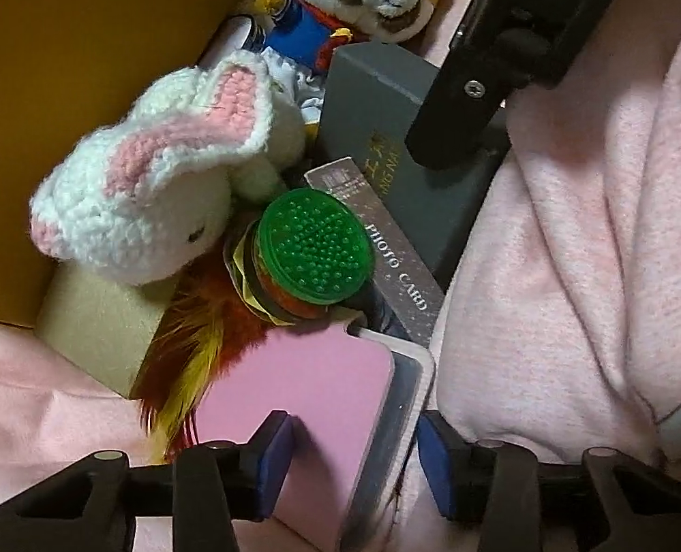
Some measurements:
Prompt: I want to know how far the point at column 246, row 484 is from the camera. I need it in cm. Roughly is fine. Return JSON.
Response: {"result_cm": 10}

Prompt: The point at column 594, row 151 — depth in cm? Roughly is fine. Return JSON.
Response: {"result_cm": 10}

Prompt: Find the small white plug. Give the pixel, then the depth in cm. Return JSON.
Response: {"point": null, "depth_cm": null}

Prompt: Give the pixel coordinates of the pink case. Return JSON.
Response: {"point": [318, 394]}

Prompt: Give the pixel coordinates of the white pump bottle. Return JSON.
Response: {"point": null}

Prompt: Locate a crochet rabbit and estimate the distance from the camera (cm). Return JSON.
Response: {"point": [154, 190], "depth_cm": 13}

